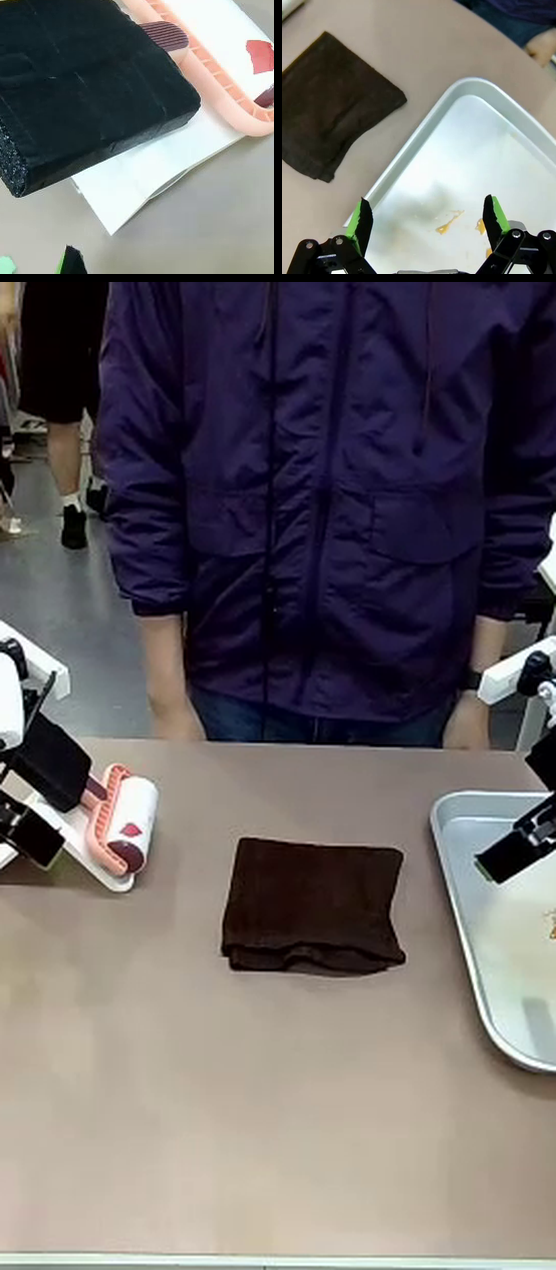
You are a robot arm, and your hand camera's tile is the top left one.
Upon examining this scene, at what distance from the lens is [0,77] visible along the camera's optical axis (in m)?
0.113

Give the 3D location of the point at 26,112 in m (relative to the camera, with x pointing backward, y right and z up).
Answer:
(-0.111, -0.035, 0.007)

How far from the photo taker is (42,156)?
4.15 inches

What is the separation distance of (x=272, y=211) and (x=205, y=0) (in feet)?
0.453

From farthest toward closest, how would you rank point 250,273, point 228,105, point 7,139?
point 250,273
point 228,105
point 7,139

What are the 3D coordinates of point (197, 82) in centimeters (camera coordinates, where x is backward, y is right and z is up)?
(-18.9, 3.2, 2.9)

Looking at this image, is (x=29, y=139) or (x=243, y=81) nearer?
(x=29, y=139)

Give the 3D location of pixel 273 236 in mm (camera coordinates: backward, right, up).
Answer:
(-220, 88, -65)

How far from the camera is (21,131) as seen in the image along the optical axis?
0.348 feet

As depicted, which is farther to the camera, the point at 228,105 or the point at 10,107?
the point at 228,105

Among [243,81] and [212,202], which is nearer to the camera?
[243,81]

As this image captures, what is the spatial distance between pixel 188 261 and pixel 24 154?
162 mm

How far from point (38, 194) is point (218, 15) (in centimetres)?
17.3

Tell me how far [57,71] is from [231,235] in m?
0.160

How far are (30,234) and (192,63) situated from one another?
0.550 feet

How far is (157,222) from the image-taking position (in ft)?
0.778

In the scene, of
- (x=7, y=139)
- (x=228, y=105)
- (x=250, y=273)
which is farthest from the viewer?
(x=250, y=273)

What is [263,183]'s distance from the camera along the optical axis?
226 millimetres

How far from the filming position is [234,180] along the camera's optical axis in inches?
9.07

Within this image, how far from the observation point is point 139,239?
238mm

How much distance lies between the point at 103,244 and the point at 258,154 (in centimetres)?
12.0

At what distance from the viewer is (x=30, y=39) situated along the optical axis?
0.128m

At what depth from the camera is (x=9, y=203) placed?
26.1cm
